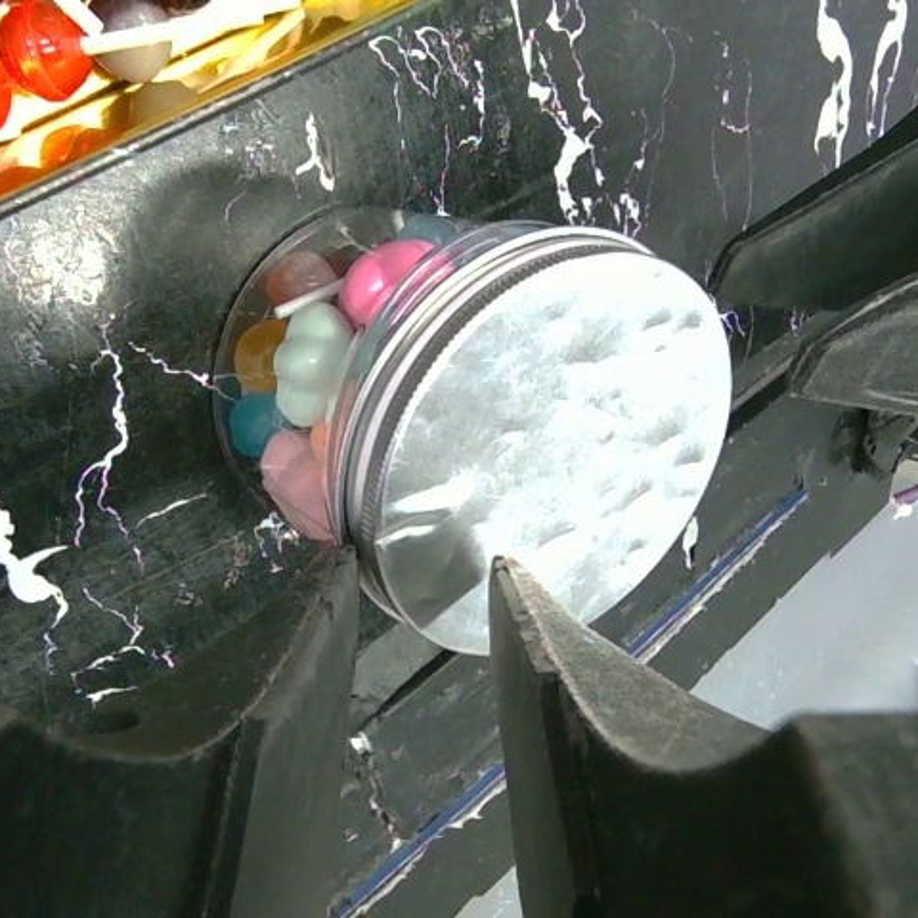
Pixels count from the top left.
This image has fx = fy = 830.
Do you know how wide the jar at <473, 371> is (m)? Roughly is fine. 0.08 m.
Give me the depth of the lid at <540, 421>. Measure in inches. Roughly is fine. 6 in.
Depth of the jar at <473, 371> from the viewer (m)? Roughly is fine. 0.13 m.
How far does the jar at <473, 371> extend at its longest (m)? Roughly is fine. 0.11 m.
